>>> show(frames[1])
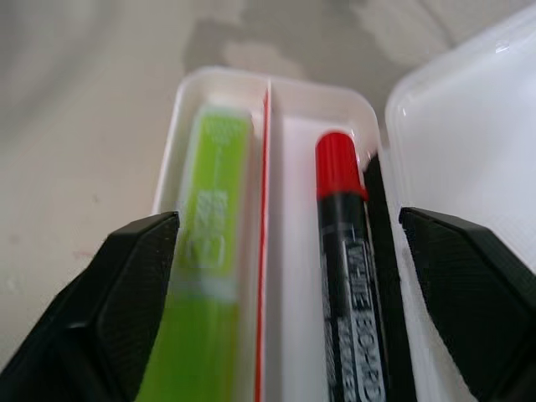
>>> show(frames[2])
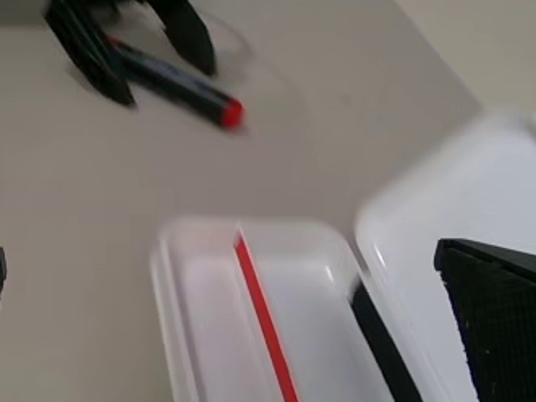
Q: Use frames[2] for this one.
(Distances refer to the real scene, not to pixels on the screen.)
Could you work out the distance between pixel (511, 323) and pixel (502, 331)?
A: roughly 0.2 cm
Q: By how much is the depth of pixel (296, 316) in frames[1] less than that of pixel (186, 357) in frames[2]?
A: 11.6 cm
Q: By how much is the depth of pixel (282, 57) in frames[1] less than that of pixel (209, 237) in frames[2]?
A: 11.4 cm
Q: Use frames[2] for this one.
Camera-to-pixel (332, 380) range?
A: roughly 24.8 cm
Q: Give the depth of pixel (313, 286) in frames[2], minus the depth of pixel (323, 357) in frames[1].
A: 17.2 cm
